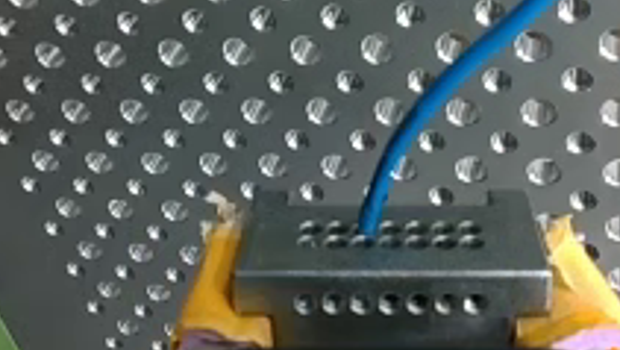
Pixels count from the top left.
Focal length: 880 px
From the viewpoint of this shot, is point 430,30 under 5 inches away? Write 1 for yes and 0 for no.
0
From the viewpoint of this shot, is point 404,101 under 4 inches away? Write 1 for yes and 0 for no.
0
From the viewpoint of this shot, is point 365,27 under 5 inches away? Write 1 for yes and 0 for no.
0
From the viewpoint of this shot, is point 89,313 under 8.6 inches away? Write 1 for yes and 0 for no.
0
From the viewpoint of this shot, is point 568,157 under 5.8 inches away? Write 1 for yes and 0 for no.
0
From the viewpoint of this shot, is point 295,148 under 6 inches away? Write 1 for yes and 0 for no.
0
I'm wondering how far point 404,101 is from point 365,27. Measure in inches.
Approximately 1.0 inches
